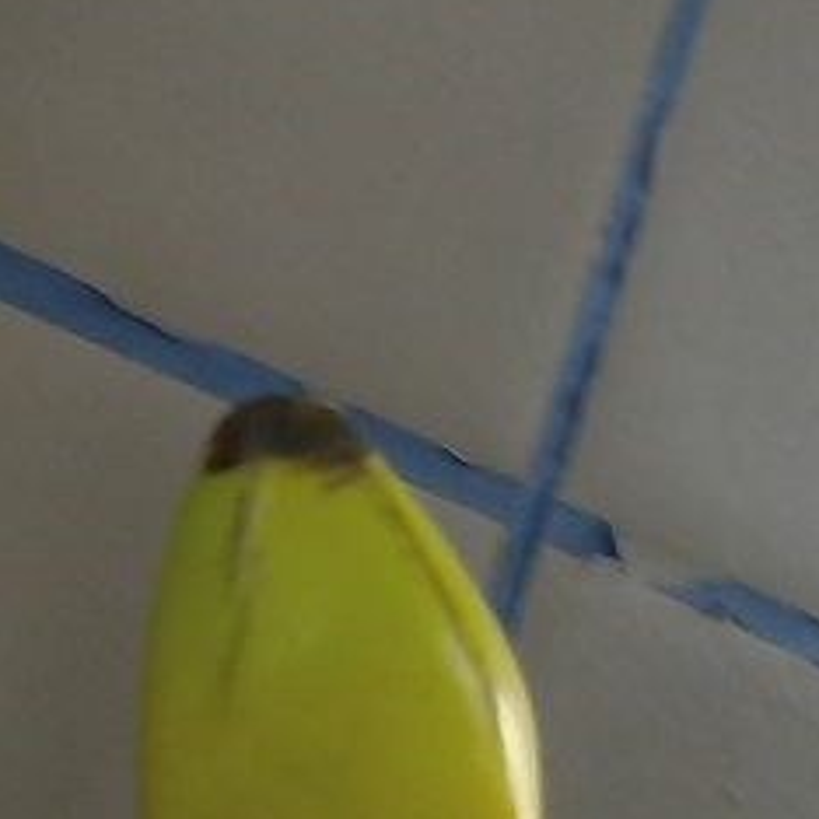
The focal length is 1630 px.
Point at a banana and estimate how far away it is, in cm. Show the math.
Pixel: (337, 736)
Edges: (146, 748), (535, 738)
Apparent span = √((535 − 146)² + (748 − 738)²) = 389 px
Actual span ≈ 3.7 cm
Depth = focal length × actual span ÷ apparent span = 1630 × 3.7 ÷ 389 = 15.5 cm
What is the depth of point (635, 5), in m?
0.385
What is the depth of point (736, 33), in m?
0.398
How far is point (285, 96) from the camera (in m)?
0.339
